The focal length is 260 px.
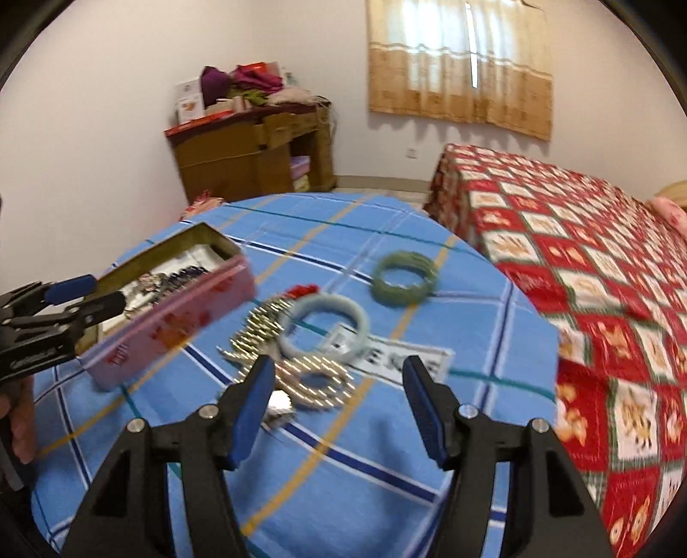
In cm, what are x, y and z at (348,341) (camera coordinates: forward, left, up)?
(20.3, -1.0, -3.8)

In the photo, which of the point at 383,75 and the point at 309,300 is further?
the point at 383,75

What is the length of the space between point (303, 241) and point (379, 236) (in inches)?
3.68

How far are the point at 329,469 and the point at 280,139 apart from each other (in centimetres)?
136.2

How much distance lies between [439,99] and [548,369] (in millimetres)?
2086

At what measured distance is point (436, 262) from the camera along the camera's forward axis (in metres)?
0.25

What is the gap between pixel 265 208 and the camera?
414 millimetres

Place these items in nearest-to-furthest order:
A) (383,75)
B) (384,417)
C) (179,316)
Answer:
(384,417), (179,316), (383,75)

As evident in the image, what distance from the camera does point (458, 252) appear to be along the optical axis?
0.26 meters

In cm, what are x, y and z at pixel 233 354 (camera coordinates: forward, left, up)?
(19.3, 8.0, -4.9)

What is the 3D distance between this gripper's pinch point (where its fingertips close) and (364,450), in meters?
0.06

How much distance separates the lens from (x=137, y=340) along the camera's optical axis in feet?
0.58

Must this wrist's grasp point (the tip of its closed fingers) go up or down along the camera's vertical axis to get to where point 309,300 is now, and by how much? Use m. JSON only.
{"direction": "up", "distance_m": 0.030}

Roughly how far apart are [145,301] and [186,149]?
4.272 ft

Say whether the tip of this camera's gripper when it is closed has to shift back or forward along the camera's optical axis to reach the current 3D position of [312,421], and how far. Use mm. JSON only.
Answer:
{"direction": "forward", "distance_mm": 23}

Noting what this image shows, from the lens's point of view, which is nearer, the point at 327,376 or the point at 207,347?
the point at 327,376

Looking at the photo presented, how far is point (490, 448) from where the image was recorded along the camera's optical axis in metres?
0.05

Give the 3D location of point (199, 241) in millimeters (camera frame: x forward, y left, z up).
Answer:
(328, 189, 72)

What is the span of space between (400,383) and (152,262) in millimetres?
327

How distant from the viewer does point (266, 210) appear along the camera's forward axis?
0.40m

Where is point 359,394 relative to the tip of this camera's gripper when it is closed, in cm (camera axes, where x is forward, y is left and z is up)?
(3.5, -1.5, -3.1)

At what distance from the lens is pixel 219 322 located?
0.23 m

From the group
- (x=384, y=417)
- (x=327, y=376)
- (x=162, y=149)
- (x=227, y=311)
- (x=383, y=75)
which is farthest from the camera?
(x=383, y=75)

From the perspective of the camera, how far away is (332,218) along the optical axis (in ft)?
1.16

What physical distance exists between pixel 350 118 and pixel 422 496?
7.554 ft

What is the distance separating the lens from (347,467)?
0.404ft

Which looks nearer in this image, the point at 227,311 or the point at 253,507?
the point at 253,507
